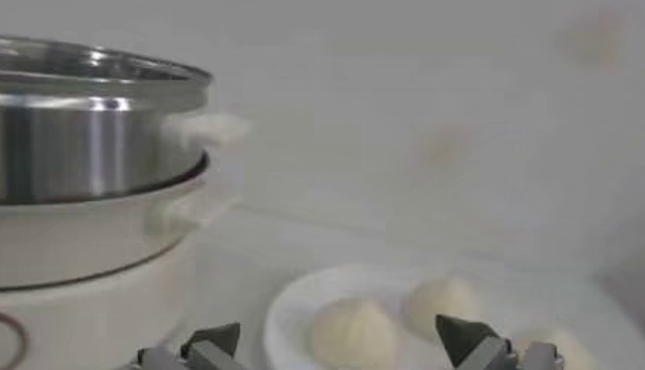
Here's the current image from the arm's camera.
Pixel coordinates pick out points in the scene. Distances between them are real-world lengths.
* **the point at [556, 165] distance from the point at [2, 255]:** 63.3 cm
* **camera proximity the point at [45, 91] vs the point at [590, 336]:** the point at [45, 91]
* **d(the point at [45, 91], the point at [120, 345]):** 17.3 cm
